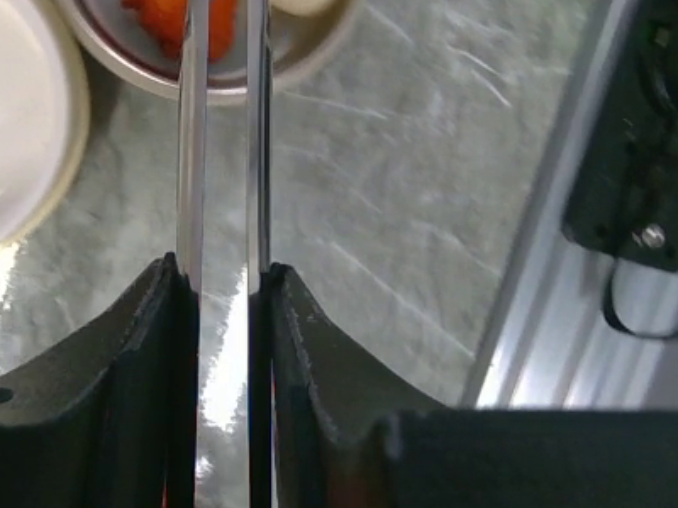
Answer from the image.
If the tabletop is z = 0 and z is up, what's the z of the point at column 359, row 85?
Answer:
~0 mm
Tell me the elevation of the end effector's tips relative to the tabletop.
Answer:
~134 mm
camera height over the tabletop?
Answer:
~278 mm
